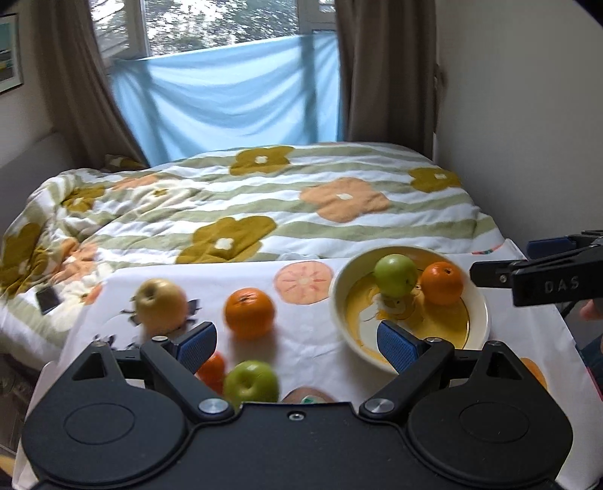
**Question:** How far into the scene is the flowered quilt near x=264, y=204, counting from the camera?
[A] 0.496 m
[B] 0.278 m
[C] 0.886 m
**Answer:** C

**Question:** How far into the scene is the yellow apple near x=161, y=307, counting from the camera?
[A] 0.300 m
[B] 0.826 m
[C] 0.498 m
**Answer:** A

**Question:** How far into the scene is the white fruit-print cloth near x=302, y=332, counting from the camera?
[A] 0.036 m
[B] 0.155 m
[C] 0.075 m
[D] 0.321 m
**Answer:** D

**Question:** How far into the scene is the brown fruit near x=305, y=396, counting from the camera?
[A] 0.226 m
[B] 0.406 m
[C] 1.303 m
[D] 0.727 m
**Answer:** A

**Question:** How far into the scene is the small orange fruit near x=212, y=371, counting from the camera?
[A] 0.668 m
[B] 0.265 m
[C] 0.421 m
**Answer:** B

**Question:** How far into the scene is the green apple near x=396, y=275, counting from the camera?
[A] 0.162 m
[B] 0.316 m
**Answer:** B

**Question:** Next, the distance between the yellow apple near x=161, y=307 and the cream bowl near x=341, y=302.
[A] 0.124 m
[B] 0.213 m
[C] 0.072 m
**Answer:** B

**Question:** Tell me the distance between the flowered quilt near x=264, y=204 and the green apple near x=396, y=275.
[A] 0.144 m
[B] 0.304 m
[C] 0.643 m
[D] 0.068 m
**Answer:** C

